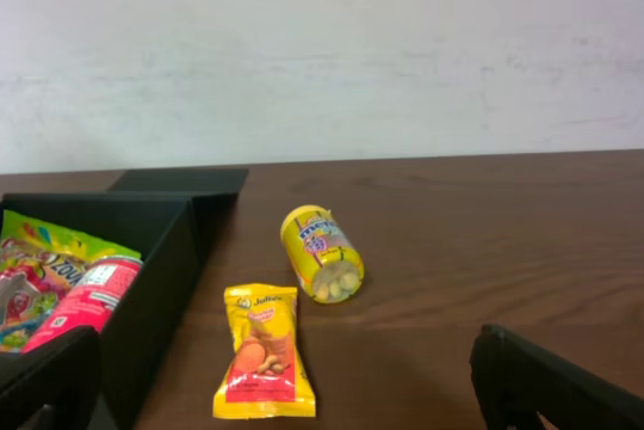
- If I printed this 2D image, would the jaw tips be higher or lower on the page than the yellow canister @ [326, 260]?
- lower
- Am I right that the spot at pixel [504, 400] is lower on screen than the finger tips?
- yes
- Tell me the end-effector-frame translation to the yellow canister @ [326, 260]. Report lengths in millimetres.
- 34 millimetres right; 92 millimetres down; 195 millimetres forward
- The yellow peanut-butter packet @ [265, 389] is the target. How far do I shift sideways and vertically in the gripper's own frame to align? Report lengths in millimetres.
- 11 millimetres left; 136 millimetres down
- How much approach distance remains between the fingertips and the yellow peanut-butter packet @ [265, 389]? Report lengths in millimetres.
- 108 millimetres
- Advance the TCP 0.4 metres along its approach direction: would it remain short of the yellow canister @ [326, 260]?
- no
